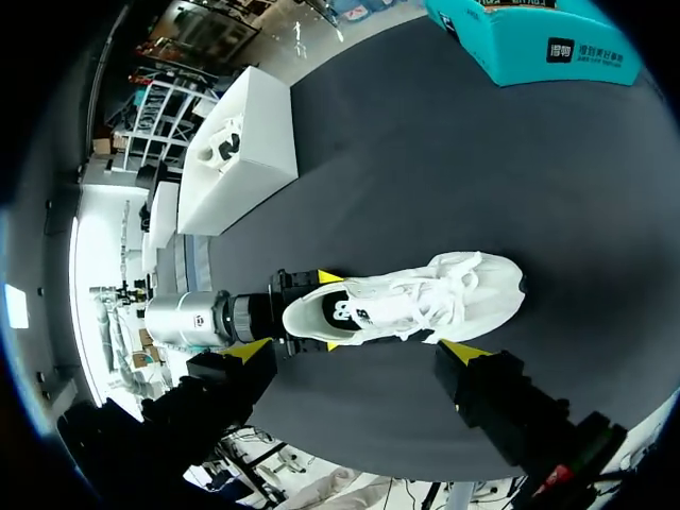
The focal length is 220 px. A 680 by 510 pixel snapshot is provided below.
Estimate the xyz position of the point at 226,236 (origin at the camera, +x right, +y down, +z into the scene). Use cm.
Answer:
(-37.5, -7.3, 56.8)

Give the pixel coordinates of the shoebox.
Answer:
(499,48)

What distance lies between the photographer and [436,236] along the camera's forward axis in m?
0.282

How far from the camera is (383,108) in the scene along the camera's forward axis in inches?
12.37

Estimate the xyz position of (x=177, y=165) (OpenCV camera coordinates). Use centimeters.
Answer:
(-350.9, -189.8, 304.1)

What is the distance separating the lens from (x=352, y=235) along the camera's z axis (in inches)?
13.75

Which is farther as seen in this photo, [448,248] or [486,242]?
[448,248]

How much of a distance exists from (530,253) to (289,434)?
0.689 m

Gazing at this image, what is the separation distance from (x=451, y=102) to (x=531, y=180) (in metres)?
0.167

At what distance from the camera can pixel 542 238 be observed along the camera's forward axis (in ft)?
0.679

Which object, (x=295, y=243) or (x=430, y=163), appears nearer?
(x=430, y=163)

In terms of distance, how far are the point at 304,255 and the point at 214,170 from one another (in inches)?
19.89

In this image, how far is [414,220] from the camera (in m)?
0.297

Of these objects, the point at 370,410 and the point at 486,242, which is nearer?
the point at 486,242

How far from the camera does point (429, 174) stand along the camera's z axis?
0.283m

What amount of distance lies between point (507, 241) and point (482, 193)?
0.227 feet

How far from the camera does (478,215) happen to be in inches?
9.91

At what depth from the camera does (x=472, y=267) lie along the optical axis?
183 mm
